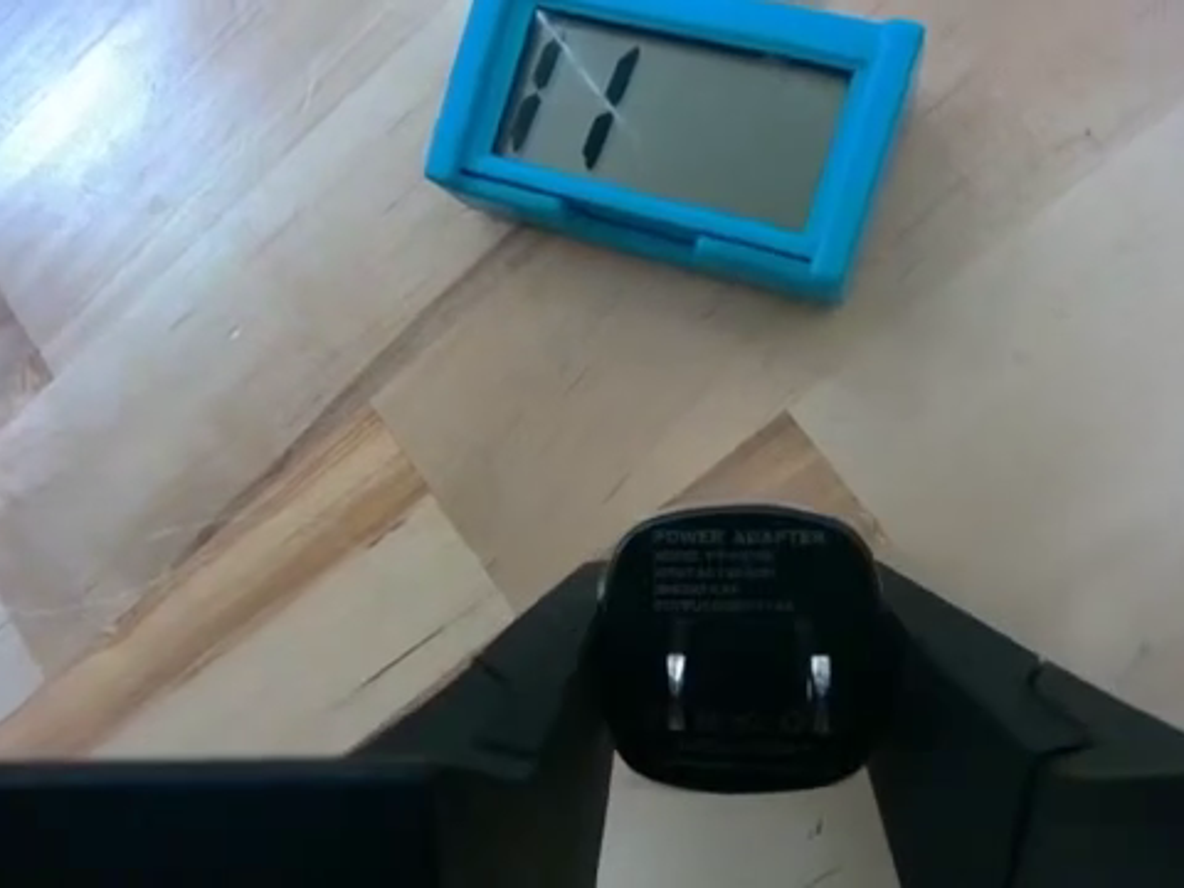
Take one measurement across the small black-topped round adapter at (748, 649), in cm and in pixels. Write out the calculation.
Physical span ≈ 2.9 cm
Edge pixels: (748, 506), (748, 790)
Span in pixels = 790 - 506 = 284 px
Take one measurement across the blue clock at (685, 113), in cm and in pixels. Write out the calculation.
Physical span ≈ 5.8 cm
Edge pixels: (460, 54), (882, 166)
Span in pixels = √((882 - 460)² + (166 - 54)²) = 437 px
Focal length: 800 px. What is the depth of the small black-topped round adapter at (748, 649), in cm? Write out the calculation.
Depth = focal length × physical span / span in pixels = 800 × 2.9 / 284 = 8.2 cm
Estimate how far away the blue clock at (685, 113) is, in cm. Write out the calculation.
Depth = focal length × physical span / span in pixels = 800 × 5.8 / 437 = 10.6 cm
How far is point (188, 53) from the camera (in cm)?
13.7
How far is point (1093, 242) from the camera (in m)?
0.11
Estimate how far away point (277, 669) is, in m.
0.13
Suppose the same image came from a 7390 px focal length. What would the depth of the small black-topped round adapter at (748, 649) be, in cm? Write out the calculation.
Depth = focal length × physical span / span in pixels = 7390 × 2.9 / 284 = 75.5 cm
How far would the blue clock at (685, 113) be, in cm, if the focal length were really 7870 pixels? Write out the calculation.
Depth = focal length × physical span / span in pixels = 7870 × 5.8 / 437 = 104.5 cm
